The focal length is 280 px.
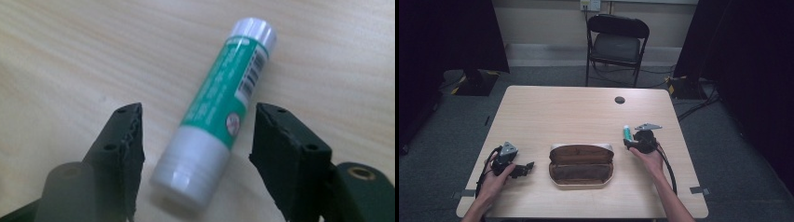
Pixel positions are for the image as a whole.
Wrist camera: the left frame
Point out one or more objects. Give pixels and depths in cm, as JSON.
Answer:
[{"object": "green-and-white glue stick", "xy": [218, 114], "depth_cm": 12.1}]

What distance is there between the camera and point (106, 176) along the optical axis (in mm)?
70

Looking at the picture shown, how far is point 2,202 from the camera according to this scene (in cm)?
11.9

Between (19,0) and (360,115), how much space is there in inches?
9.05

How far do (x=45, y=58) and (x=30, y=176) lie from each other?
7.4 cm

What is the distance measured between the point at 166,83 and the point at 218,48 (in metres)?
0.040

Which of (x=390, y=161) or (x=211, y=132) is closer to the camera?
(x=211, y=132)

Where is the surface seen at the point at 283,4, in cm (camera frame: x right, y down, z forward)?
(5.7, -7.2, 18.9)

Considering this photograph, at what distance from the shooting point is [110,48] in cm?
16.6

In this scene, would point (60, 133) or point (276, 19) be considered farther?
point (276, 19)

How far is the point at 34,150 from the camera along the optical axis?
13.2 centimetres

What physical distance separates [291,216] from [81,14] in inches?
6.88

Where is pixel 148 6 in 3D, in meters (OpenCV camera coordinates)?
(-0.034, -0.071, 0.185)

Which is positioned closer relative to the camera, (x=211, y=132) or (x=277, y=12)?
(x=211, y=132)

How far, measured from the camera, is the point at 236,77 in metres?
0.130

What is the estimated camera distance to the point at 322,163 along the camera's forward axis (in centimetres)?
7.2

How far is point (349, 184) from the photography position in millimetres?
66

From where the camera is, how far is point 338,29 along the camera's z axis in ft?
0.586
